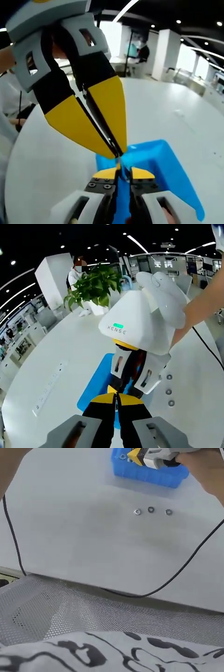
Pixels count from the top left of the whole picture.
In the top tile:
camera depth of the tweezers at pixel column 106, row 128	7 cm
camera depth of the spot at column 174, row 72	235 cm
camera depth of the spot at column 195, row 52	253 cm
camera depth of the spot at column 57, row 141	21 cm
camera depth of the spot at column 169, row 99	45 cm
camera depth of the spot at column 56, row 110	5 cm
